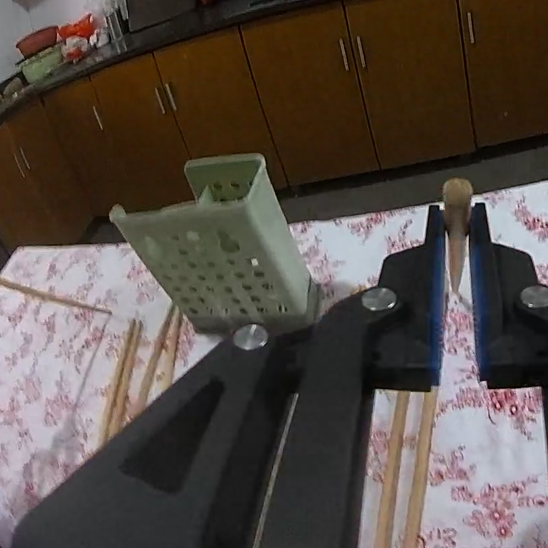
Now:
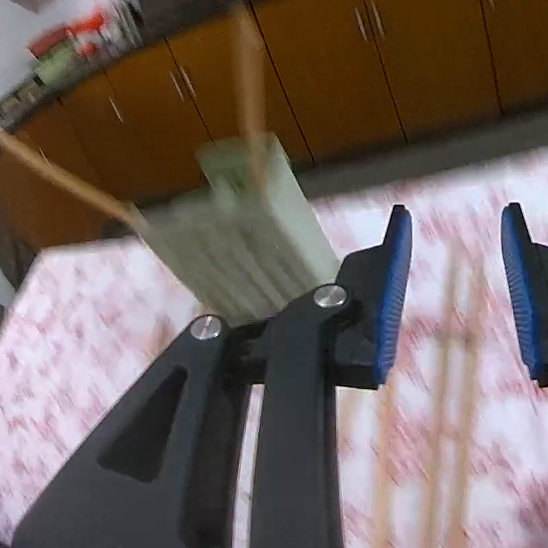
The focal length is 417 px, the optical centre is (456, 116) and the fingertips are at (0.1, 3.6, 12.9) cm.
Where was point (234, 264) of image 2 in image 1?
[214, 274]
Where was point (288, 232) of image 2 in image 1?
[269, 248]
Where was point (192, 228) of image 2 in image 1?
[174, 236]
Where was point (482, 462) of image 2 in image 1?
[438, 469]
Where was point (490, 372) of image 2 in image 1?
[450, 383]
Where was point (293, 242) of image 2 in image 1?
[273, 258]
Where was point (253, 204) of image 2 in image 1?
[236, 218]
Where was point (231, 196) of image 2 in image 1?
[214, 210]
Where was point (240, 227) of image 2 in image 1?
[221, 239]
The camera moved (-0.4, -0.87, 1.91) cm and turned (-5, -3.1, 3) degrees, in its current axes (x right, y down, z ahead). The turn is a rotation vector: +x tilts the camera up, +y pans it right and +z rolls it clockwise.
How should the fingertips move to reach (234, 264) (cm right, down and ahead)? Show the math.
Match in image 1: (214, 274)
Lens distortion: too large to triangulate
Depth by eye ≈ 24.6 cm
Right of the camera ≈ -15.4 cm
Down from the camera ≈ 10.3 cm
From the fingertips = (right, down, depth) - fingertips = (-15.4, 10.3, 24.6) - (0.1, 3.6, 12.9) = (-15.5, 6.7, 11.7) cm
Would the fingertips close on that exact spot? no
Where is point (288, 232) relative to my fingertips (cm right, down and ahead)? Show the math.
Match in image 1: (269, 248)
Lens distortion: too large to triangulate
Depth by eye ≈ 24.1 cm
Right of the camera ≈ -10.6 cm
Down from the camera ≈ 7.3 cm
From the fingertips = (right, down, depth) - fingertips = (-10.6, 7.3, 24.1) - (0.1, 3.6, 12.9) = (-10.7, 3.7, 11.2) cm
Would the fingertips close on that exact spot? no
